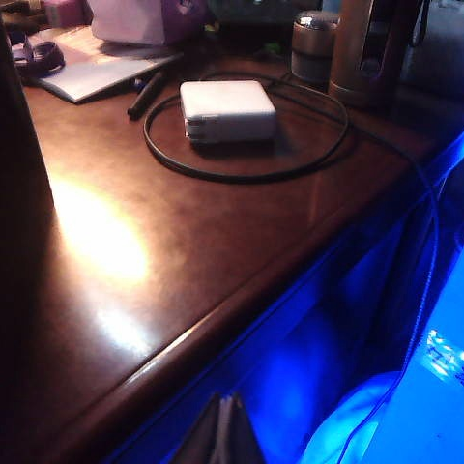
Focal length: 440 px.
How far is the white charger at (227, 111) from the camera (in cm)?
37.8
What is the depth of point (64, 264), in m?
0.258
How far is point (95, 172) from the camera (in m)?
0.338
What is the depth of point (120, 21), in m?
0.515
